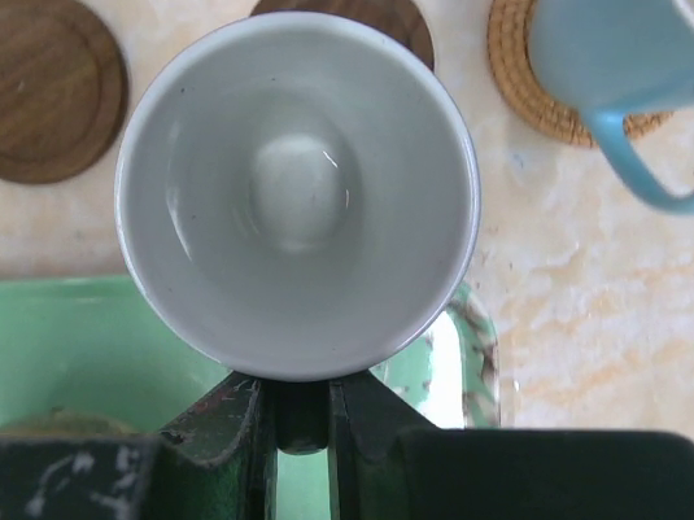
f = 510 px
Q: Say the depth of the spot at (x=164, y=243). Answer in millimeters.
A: 106 millimeters
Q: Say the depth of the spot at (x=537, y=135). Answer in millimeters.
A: 245 millimeters
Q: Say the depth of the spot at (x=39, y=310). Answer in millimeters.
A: 234 millimeters
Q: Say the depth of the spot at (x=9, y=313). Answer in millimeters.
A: 234 millimeters
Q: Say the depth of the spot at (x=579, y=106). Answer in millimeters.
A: 216 millimeters
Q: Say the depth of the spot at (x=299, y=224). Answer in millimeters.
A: 135 millimeters
